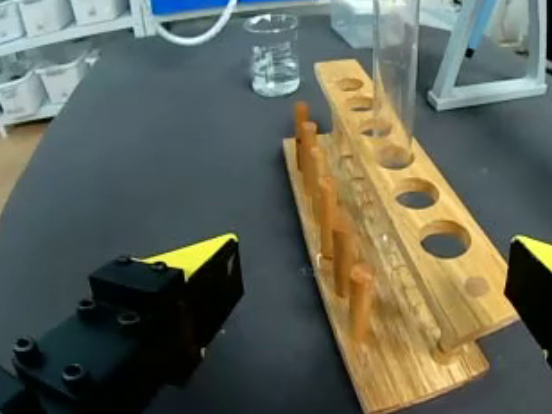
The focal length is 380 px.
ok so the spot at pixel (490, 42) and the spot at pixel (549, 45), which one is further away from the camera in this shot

Looks like the spot at pixel (549, 45).

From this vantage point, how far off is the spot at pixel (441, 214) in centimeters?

Looks like 15.6 centimeters.

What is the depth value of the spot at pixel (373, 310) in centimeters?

20.5 centimeters from the camera.

